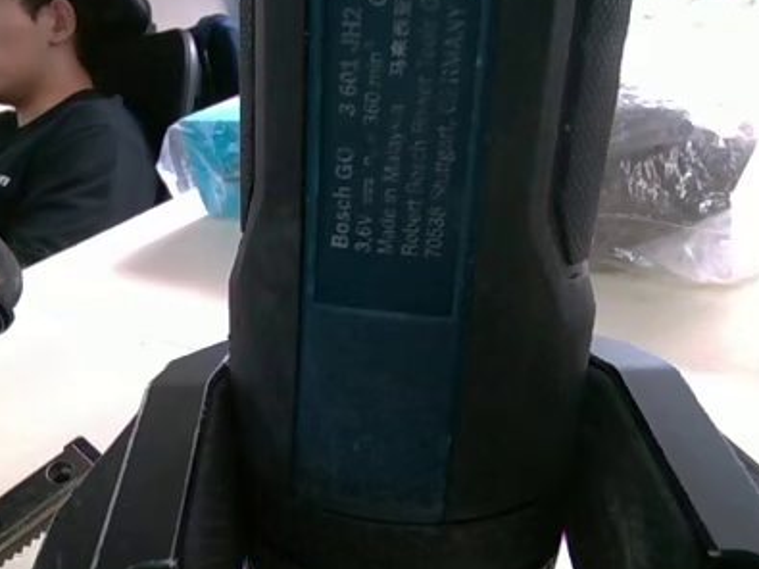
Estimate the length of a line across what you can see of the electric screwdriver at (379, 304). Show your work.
Real size ≈ 3.4 cm
Edge pixels: (230, 301), (592, 310)
Size in the image = √((592 - 230)² + (310 - 301)²) = 362 px
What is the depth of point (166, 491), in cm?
6.4
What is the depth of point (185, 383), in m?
0.079
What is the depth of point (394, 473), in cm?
7.1
